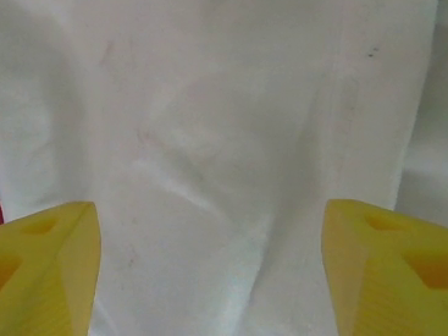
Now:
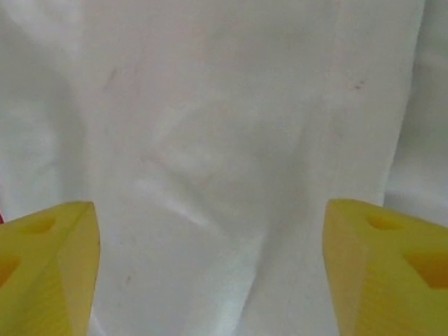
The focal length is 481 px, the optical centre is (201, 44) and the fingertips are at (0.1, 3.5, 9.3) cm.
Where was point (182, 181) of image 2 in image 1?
[182, 161]
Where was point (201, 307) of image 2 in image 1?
[207, 291]
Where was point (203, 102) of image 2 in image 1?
[203, 74]
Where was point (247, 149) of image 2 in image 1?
[251, 126]
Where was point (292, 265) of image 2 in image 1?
[301, 249]
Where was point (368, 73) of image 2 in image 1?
[382, 40]
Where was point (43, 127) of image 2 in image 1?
[38, 106]
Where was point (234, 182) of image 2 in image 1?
[238, 162]
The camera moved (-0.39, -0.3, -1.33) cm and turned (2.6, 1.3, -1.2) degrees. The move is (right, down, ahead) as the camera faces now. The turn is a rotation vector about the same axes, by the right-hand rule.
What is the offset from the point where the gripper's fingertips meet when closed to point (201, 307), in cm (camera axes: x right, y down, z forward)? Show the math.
Same point in image 1: (207, 291)
Lens distortion: small
Corrected for the turn = (207, 291) rotated by (-2.6, -1.3, 1.2) degrees = (191, 319)
Shift in y = 319 - 307 = 12 px
Pixels from centre = 319 - 44 = 275 px
Depth = (focal length * move down - pixels from centre * move ahead) / shift = (481 * (-0.3) - 275 * (-1.33)) / 12 = (-144.3 - (-365.75)) / 12 = 221.45 / 12 = 18.5 cm
Right of the camera = (x - centre x) * depth / focal length = (201 - 201) * 18.5 / 481 = 0.0 cm
Down from the camera = (y - centre y) * depth / focal length = (307 - 44) * 18.5 / 481 = 10.1 cm
From the fingertips = (right, down, depth) - fingertips = (0.0, 10.1, 18.5) - (0.1, 3.5, 9.3) = (-0.1, 6.6, 9.2) cm
Would closing now pinch that exact spot? no
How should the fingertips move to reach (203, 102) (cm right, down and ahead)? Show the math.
Same point in image 1: (203, 74)
Lens distortion: small
Corrected for the turn = (203, 74) rotated by (-2.6, -1.3, 1.2) degrees = (191, 96)
Shift in x = 191 - 203 = -12 px
Pixels from centre = 191 - 201 = -10 px
Depth = (focal length * move right - pixels from centre * move ahead) / shift = (481 * (-0.39) - (-10) * (-1.33)) / (-12) = (-187.59 - 13.3) / (-12) = -200.89 / (-12) = 16.7 cm
Right of the camera = (x - centre x) * depth / focal length = (203 - 201) * 16.7 / 481 = 0.1 cm
Down from the camera = (y - centre y) * depth / focal length = (102 - 44) * 16.7 / 481 = 2.0 cm
From the fingertips = (right, down, depth) - fingertips = (0.1, 2.0, 16.7) - (0.1, 3.5, 9.3) = (0.0, -1.5, 7.4) cm
Would closing now pinch that exact spot? no
